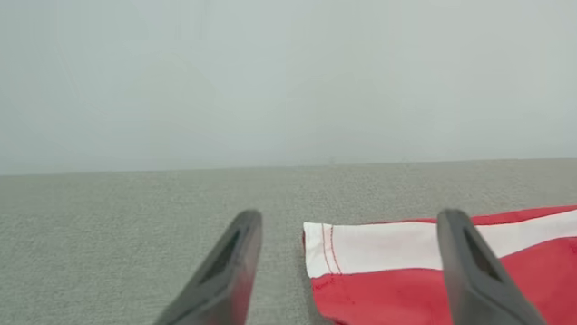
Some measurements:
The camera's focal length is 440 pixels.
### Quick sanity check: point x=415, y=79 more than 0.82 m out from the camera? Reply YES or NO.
NO.

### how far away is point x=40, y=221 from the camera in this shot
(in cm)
29.1

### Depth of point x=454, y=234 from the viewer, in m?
0.090

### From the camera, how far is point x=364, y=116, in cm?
54.5

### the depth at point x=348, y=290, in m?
0.218

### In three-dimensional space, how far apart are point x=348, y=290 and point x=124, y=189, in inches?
7.9

